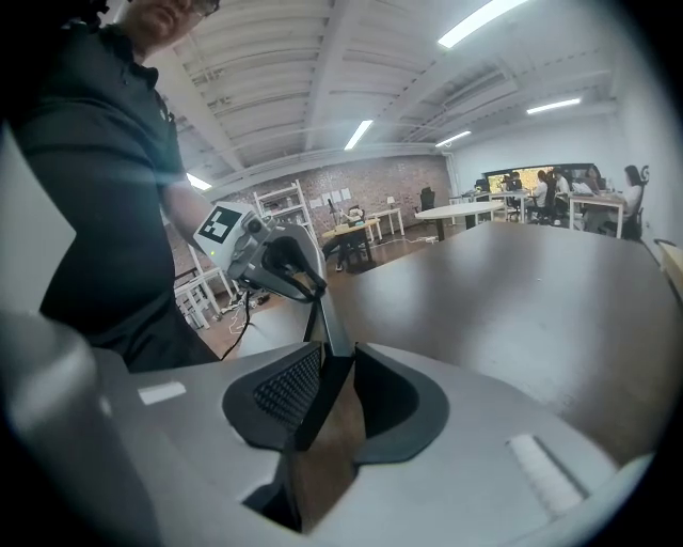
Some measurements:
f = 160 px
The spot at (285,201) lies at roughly 339.7cm from the camera.
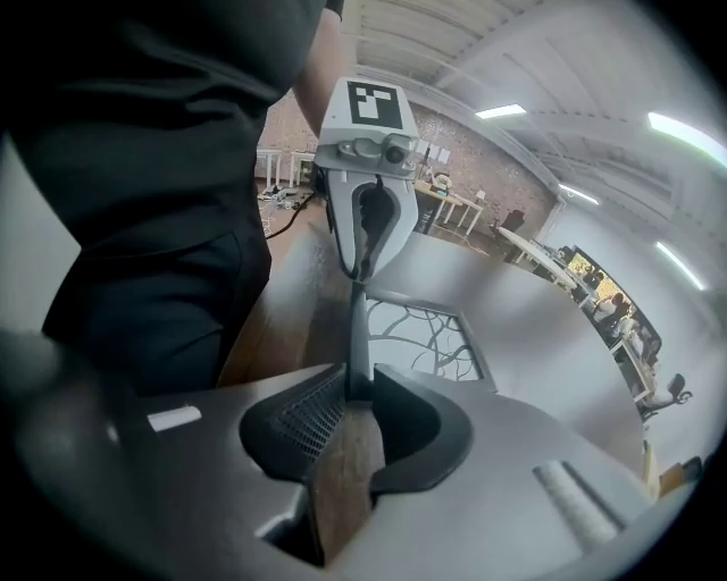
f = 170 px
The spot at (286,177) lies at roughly 288.0cm from the camera.
